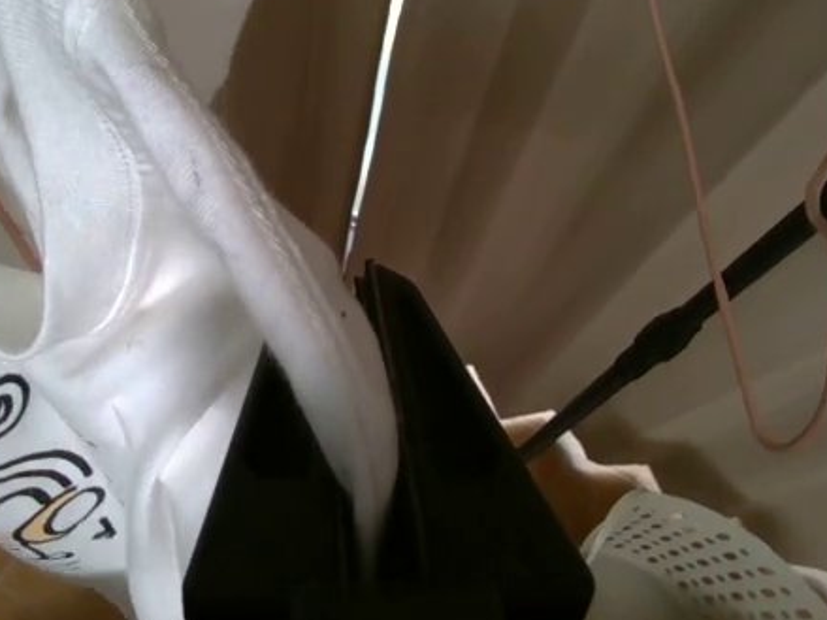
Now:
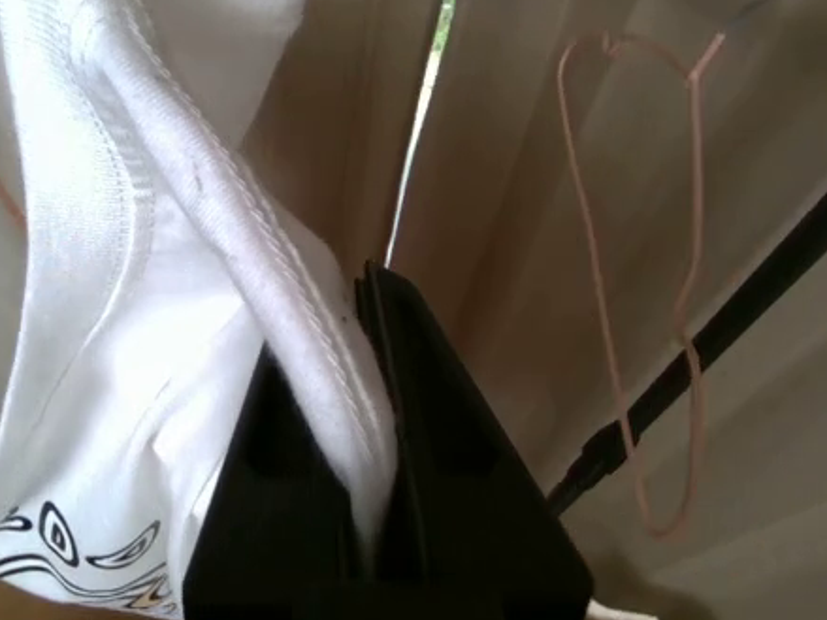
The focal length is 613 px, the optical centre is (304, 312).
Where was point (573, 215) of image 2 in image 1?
[575, 103]
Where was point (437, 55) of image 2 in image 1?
out of view
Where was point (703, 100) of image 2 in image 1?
out of view
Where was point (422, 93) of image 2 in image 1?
out of view
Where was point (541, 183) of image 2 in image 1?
[537, 71]
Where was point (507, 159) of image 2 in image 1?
[493, 47]
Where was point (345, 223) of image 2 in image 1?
[310, 140]
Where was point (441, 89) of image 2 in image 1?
out of view
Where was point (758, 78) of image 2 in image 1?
out of view
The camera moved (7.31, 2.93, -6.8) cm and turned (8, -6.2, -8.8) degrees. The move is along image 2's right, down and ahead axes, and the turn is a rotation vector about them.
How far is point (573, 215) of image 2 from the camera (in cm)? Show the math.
Match in image 1: (575, 103)
Lens distortion: small
Corrected for the turn = (575, 103) rotated by (-8, 6.2, 8.8) degrees = (671, 235)
Parallax in x = 671 - 573 = 98 px
Pixels from centre = 671 - 304 = 367 px
Depth = (focal length × move right - pixels from centre × move ahead) / parallax = (613 × 7.31 - 367 × (-6.8)) / 98 = (4481.03 - (-2495.6)) / 98 = 6976.63 / 98 = 71.2 cm
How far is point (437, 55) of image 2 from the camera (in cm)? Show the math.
Match in image 1: out of view, so can't triangulate
Depth ≈ 70.4 cm
